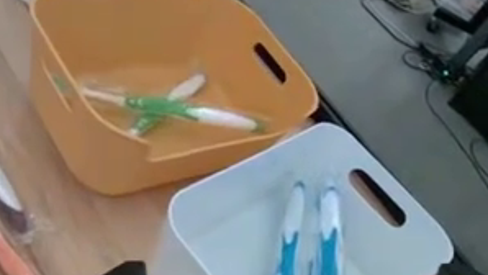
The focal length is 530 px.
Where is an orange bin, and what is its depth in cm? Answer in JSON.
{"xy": [123, 41], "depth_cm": 43.7}
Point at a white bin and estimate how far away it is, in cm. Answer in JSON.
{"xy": [248, 208], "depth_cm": 42.0}
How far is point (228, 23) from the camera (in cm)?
47.6
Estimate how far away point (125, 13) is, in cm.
41.6
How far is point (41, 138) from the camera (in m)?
0.38
